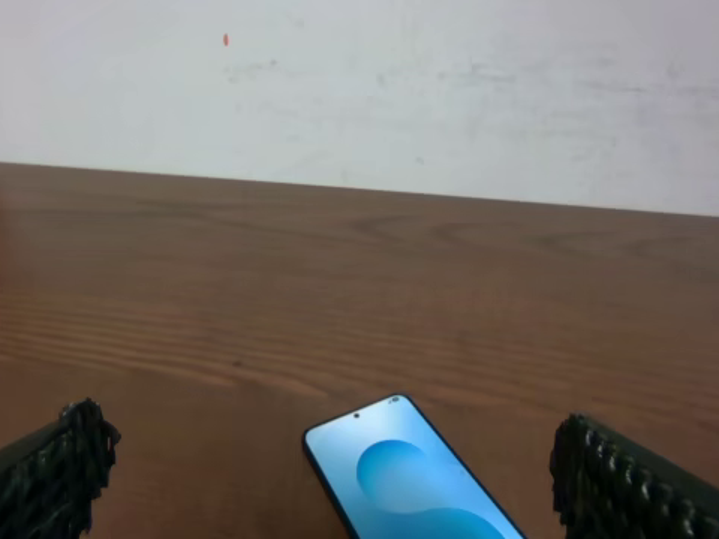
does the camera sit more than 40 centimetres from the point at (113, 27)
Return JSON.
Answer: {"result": true}
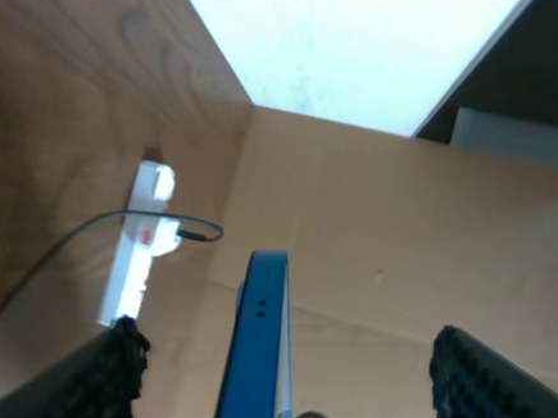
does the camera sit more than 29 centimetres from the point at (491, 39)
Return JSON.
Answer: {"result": true}
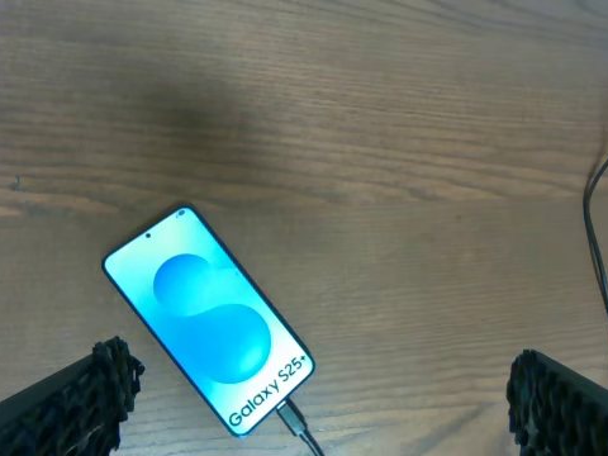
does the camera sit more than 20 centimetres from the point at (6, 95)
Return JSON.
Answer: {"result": true}
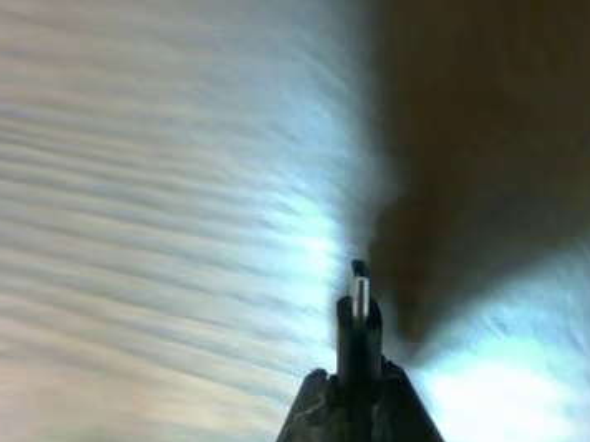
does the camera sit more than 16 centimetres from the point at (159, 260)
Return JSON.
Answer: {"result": false}
